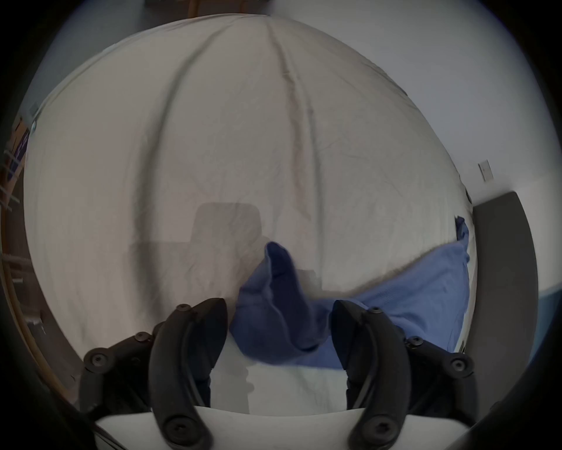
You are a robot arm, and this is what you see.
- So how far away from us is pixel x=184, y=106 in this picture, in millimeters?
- The camera is 118 millimeters from pixel x=184, y=106.
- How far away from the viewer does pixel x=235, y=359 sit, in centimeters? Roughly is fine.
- Depth: 10 centimeters.
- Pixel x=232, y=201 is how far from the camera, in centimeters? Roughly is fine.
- Roughly 12 centimeters.
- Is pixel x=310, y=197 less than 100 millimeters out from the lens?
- No
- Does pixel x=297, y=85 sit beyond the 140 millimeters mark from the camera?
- Yes
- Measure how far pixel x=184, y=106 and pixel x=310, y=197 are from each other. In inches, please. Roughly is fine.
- Straight line: 6 inches.
